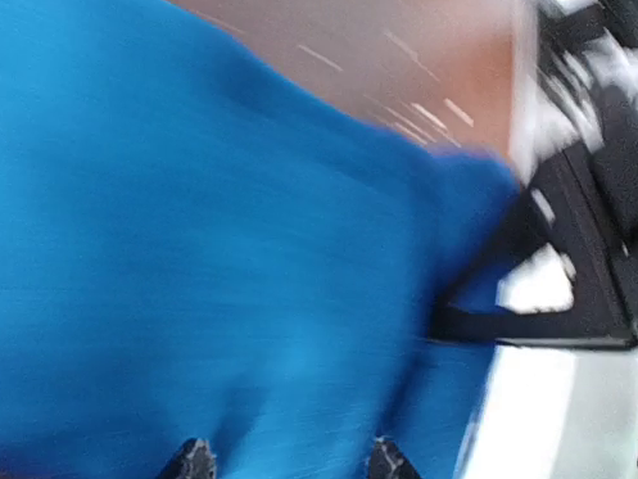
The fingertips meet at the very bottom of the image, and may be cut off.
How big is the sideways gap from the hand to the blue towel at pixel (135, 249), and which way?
left by 4.2 cm
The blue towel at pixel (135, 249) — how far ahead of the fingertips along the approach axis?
about 3.9 cm
